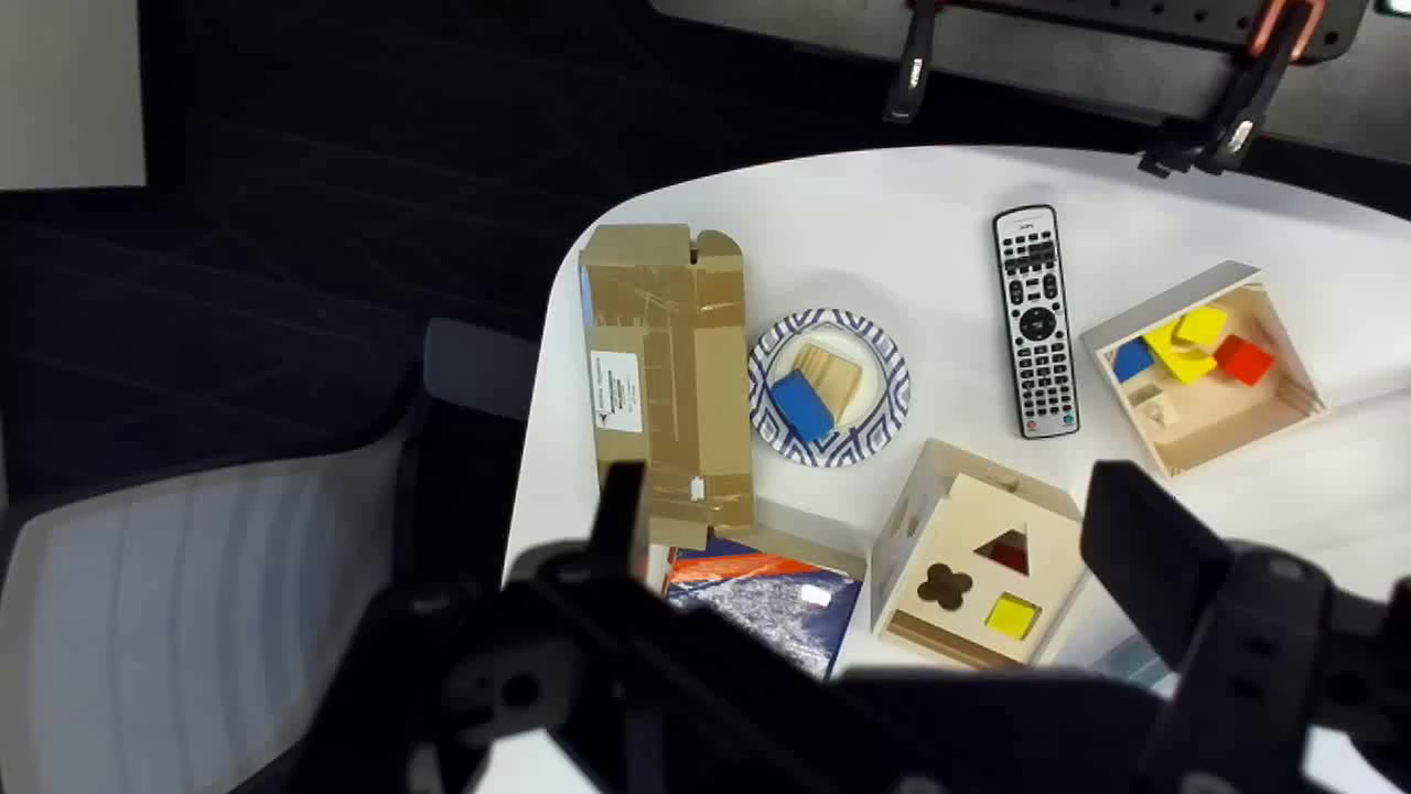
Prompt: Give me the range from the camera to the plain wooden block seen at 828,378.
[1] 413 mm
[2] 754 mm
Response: 2

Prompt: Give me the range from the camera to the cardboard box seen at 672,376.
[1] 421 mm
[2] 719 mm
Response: 2

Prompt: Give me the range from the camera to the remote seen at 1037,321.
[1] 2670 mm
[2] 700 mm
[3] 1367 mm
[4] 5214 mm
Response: 2

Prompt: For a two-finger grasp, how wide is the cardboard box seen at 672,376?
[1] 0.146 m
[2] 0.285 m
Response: 1

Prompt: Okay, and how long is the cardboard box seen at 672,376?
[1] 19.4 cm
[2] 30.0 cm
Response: 2

